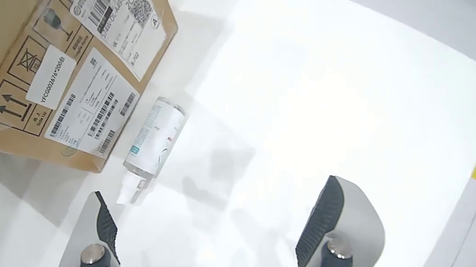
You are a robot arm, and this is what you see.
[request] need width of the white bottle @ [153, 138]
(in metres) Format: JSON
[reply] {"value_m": 0.042}
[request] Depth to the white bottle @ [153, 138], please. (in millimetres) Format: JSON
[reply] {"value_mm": 267}
